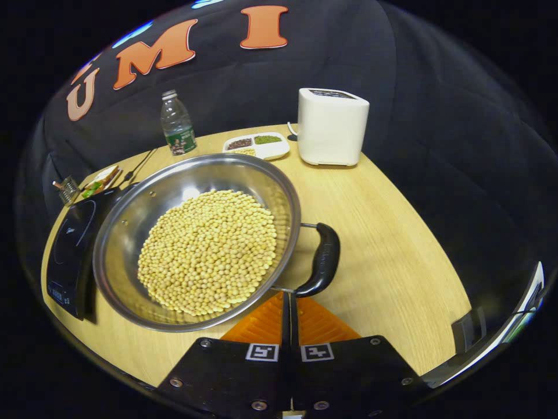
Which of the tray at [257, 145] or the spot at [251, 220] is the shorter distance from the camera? In the depth comparison of the tray at [257, 145] and the spot at [251, 220], the closer one is the spot at [251, 220].
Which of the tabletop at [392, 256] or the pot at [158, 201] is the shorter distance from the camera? In the depth comparison of the tabletop at [392, 256] and the pot at [158, 201], the closer one is the tabletop.
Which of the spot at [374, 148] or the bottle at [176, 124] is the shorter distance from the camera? In the depth comparison of the spot at [374, 148] and the bottle at [176, 124], the closer one is the bottle at [176, 124].
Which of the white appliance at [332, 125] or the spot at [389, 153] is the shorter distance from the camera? In the depth comparison of the white appliance at [332, 125] and the spot at [389, 153], the closer one is the white appliance at [332, 125].
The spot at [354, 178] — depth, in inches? The estimated depth of the spot at [354, 178] from the camera is 12.6 in.
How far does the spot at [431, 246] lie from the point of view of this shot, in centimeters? The estimated depth of the spot at [431, 246] from the camera is 19.2 cm.
